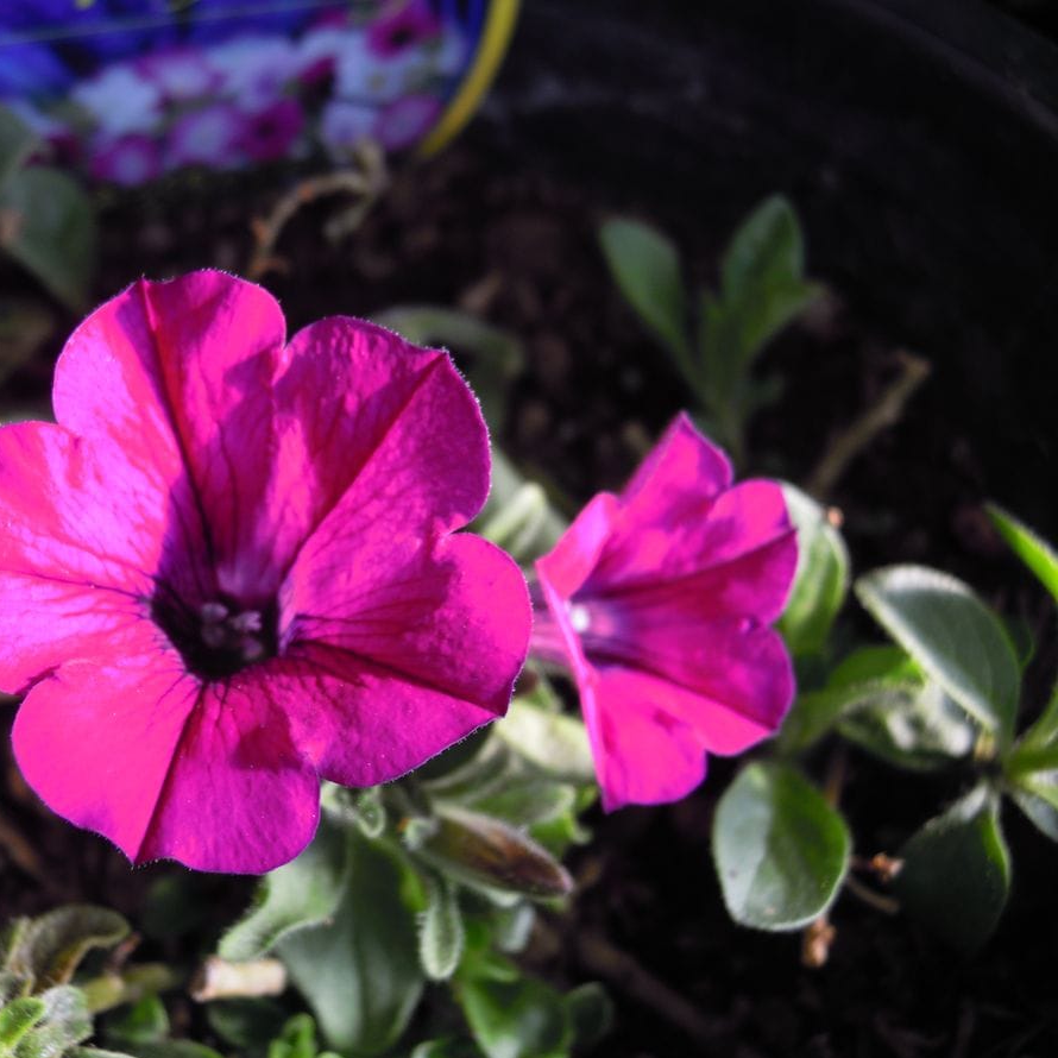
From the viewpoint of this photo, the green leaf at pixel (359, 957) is 23 cm away.
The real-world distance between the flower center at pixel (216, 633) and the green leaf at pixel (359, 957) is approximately 4 cm.
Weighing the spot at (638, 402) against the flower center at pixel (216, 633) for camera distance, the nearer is the flower center at pixel (216, 633).
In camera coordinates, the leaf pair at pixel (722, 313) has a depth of 28 cm.
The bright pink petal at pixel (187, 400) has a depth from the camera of 20 cm.
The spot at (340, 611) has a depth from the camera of 20 cm.
